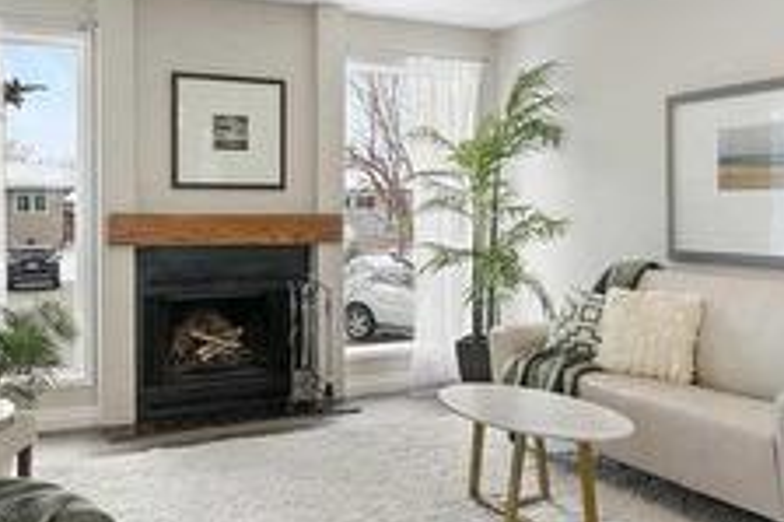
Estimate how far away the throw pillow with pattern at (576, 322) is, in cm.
420.3
